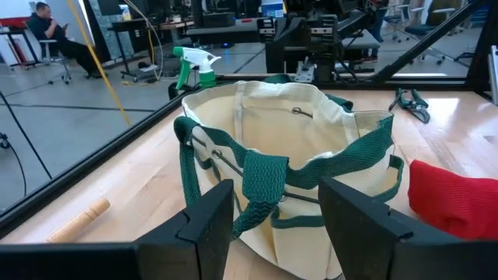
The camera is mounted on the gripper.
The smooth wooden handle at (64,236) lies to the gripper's left.
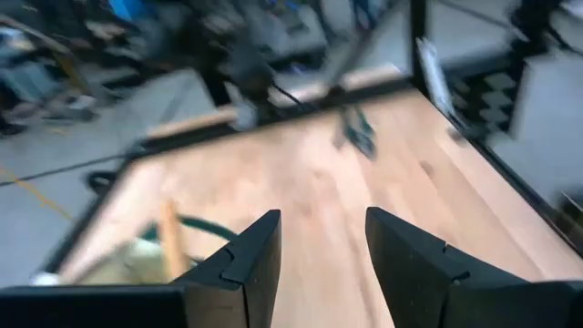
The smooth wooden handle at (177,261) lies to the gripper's left.
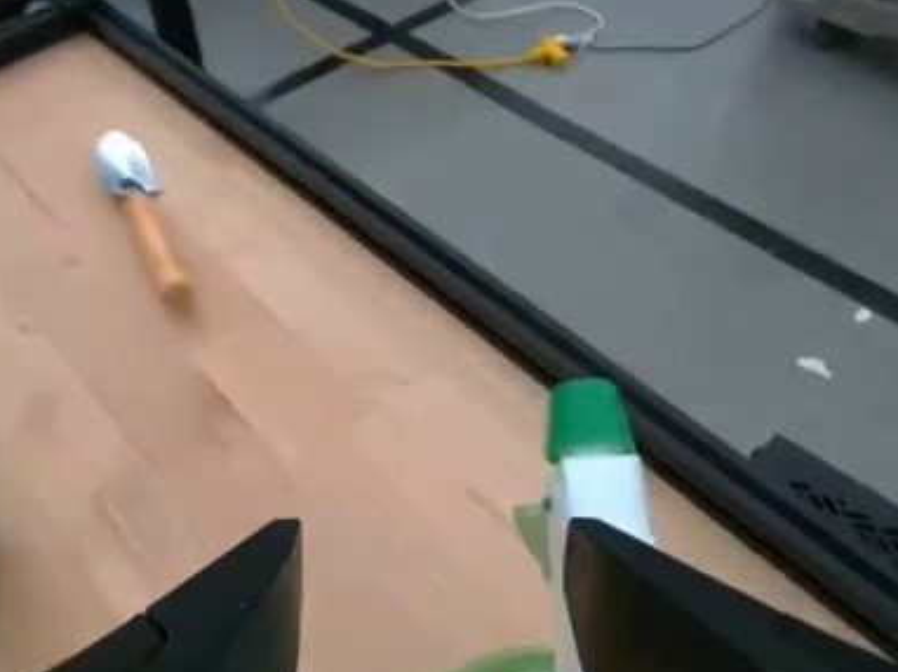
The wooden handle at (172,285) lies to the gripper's left.
